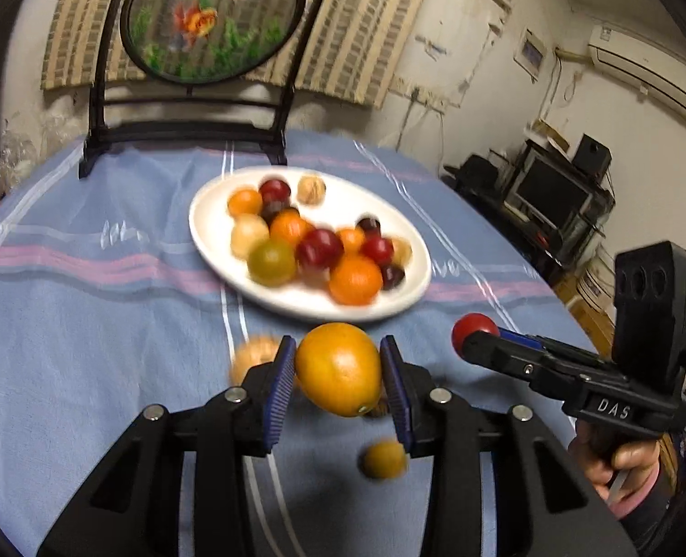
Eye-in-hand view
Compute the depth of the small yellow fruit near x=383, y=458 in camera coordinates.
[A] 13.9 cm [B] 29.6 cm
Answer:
A
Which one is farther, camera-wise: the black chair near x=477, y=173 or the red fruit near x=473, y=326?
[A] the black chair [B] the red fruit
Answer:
A
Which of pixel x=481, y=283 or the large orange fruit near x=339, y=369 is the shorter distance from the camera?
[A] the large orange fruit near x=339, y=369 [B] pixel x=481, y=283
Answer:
A
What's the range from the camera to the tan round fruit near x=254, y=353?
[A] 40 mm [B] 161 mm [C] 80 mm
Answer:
B
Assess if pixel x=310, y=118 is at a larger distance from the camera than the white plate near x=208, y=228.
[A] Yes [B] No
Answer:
A
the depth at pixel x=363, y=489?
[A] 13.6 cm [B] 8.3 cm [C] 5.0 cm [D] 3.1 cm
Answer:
A
